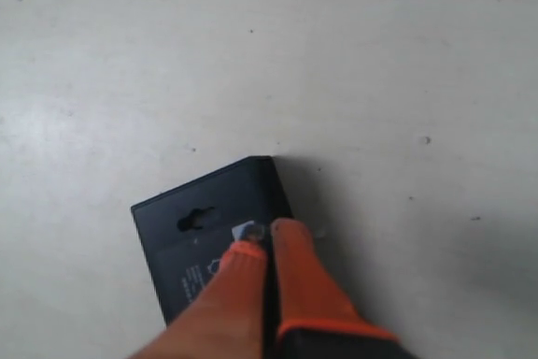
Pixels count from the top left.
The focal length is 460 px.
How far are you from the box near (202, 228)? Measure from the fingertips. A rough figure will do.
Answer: 2 inches
